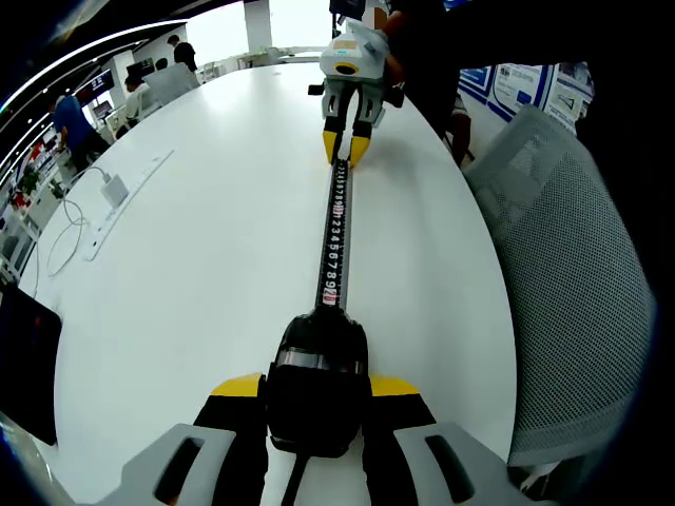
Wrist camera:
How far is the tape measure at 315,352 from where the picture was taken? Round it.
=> 8cm
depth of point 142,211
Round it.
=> 26cm
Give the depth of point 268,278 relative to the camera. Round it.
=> 20cm
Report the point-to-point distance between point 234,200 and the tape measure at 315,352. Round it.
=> 24cm
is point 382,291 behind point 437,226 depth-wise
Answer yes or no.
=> no
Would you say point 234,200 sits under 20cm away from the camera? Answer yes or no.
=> no
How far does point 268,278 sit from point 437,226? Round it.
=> 20cm
